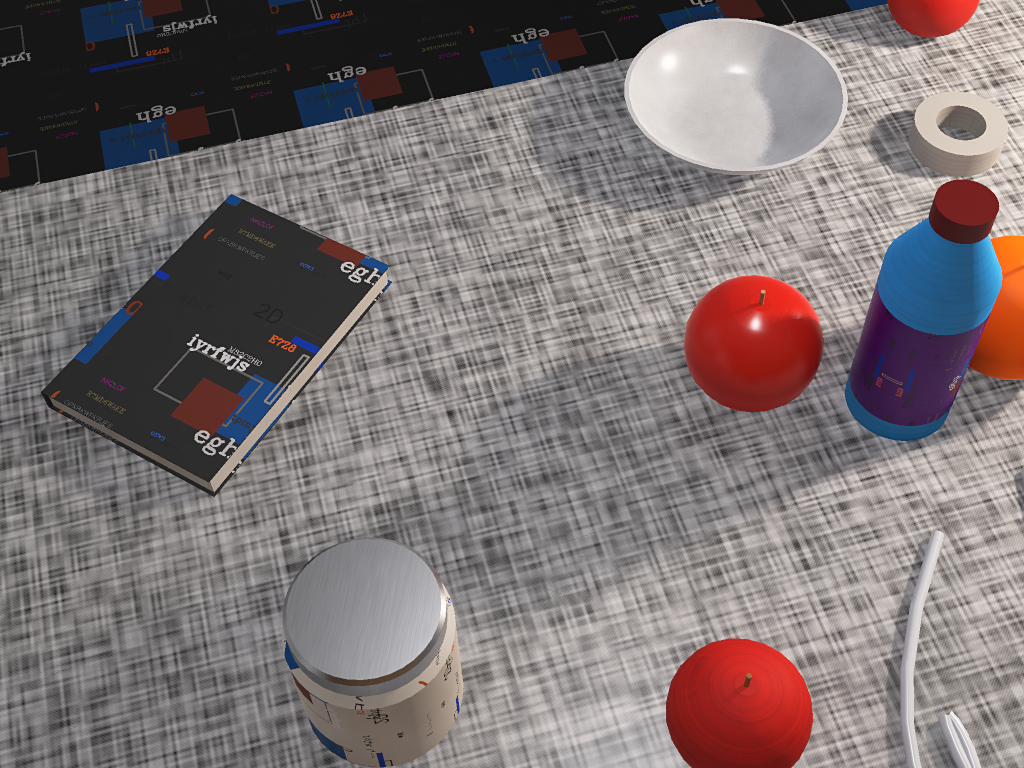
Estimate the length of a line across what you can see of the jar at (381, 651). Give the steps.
Actual span ≈ 7.6 cm
Opposite edges: (287, 663), (457, 642)
Span in the image = sqrt((457 - 287)^2 + (663 - 642)^2) = 171 px
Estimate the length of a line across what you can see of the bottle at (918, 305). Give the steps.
Actual span ≈ 5.7 cm
Opposite edges: (875, 287), (982, 331)
Span in the image = sqrt((982 - 875)^2 + (331 - 287)^2) = 116 px
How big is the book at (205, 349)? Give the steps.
Actual span ≈ 17.7 cm
Opposite edges: (125, 447), (306, 228)
Span in the image = sqrt((306 - 125)^2 + (447 - 228)^2) = 284 px
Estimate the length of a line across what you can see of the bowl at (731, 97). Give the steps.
Actual span ≈ 14.3 cm
Opposite edges: (625, 97), (847, 97)
Span in the image = 847 - 625 = 222 px
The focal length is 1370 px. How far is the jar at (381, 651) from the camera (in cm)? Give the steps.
Distance = focal length * actual span / span in the image = 1370 * 7.6 / 171 = 60.9 cm
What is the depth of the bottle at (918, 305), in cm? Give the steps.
Distance = focal length * actual span / span in the image = 1370 * 5.7 / 116 = 67.3 cm
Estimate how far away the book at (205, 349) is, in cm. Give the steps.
Distance = focal length * actual span / span in the image = 1370 * 17.7 / 284 = 85.4 cm
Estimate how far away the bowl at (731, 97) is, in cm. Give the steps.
Distance = focal length * actual span / span in the image = 1370 * 14.3 / 222 = 88.2 cm
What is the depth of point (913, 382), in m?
0.722
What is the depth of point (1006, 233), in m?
0.854
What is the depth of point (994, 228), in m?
0.857
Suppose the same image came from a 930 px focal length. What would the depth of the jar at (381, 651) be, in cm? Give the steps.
Distance = focal length * actual span / span in the image = 930 * 7.6 / 171 = 41.3 cm
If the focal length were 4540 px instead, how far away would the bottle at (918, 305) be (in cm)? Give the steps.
Distance = focal length * actual span / span in the image = 4540 * 5.7 / 116 = 223.1 cm
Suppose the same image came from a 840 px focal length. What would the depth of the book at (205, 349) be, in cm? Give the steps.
Distance = focal length * actual span / span in the image = 840 * 17.7 / 284 = 52.4 cm
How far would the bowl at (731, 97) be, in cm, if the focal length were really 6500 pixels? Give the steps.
Distance = focal length * actual span / span in the image = 6500 * 14.3 / 222 = 418.7 cm
